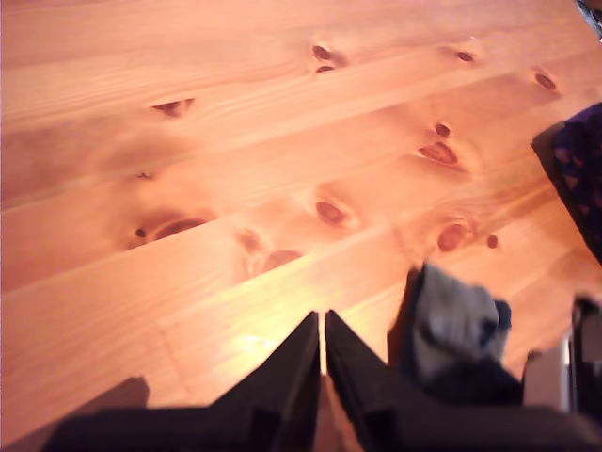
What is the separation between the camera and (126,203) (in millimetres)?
271

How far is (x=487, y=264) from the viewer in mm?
357

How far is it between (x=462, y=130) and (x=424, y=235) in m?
0.125

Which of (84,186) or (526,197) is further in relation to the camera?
(526,197)

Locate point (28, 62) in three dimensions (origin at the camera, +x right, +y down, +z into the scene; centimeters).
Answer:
(-18.5, -11.3, 27.9)

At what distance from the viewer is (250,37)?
13.81 inches

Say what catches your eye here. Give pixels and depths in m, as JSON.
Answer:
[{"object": "grey-blue sock", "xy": [451, 329], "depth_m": 0.293}]

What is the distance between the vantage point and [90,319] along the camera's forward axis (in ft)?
0.795

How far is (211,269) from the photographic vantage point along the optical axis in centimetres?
27.5

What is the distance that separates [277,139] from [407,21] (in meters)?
0.212

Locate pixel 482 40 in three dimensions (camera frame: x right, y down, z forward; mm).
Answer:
(183, -208, 461)

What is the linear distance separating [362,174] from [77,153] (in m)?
0.203

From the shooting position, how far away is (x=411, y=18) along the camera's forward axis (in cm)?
43.2

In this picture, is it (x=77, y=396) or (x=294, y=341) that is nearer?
(x=294, y=341)

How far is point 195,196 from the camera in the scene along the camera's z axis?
0.946 feet

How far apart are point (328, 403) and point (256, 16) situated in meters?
0.310

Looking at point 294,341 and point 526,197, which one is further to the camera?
point 526,197

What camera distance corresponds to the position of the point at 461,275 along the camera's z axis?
0.344 metres
